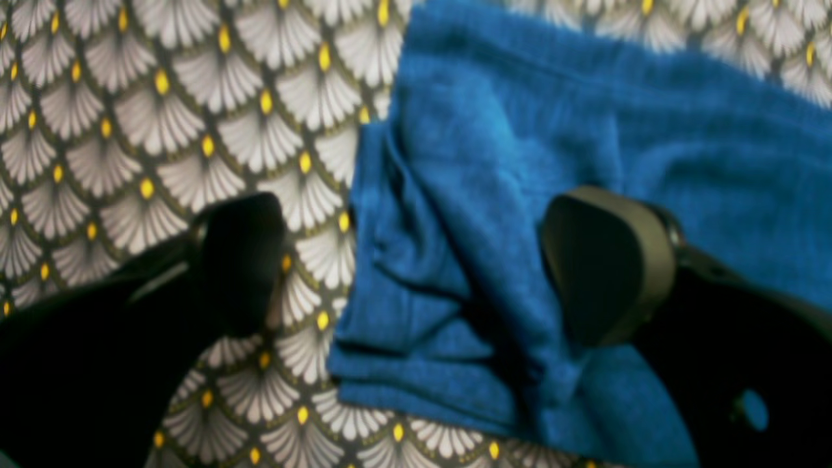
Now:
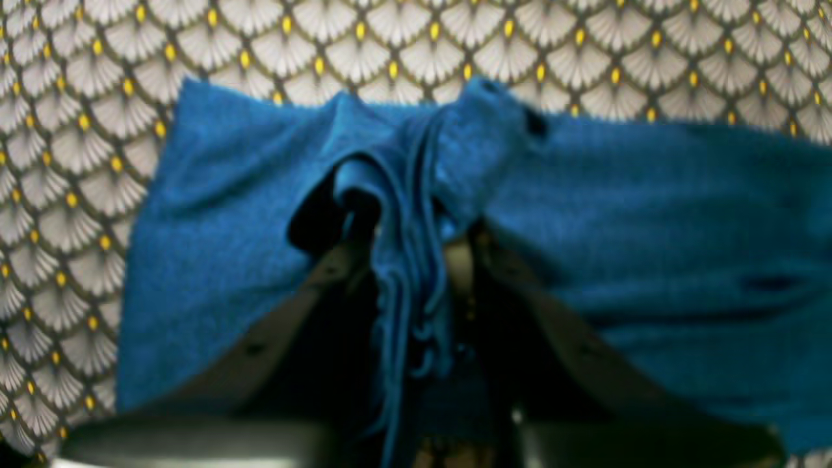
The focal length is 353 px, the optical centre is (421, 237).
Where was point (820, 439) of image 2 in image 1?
out of view
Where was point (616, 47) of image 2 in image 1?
out of view
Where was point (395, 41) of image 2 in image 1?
out of view
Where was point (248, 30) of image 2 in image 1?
out of view
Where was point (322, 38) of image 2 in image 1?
out of view
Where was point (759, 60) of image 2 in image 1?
out of view
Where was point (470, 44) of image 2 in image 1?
out of view
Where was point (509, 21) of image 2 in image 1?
out of view
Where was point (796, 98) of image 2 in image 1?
out of view
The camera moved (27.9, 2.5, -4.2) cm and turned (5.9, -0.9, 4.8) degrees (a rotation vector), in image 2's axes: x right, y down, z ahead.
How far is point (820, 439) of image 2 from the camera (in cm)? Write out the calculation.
Same point in image 1: out of view, so can't triangulate
Depth ~ 14.1 cm
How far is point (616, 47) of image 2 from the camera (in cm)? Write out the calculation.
Same point in image 1: out of view, so can't triangulate
Depth ~ 17.4 cm
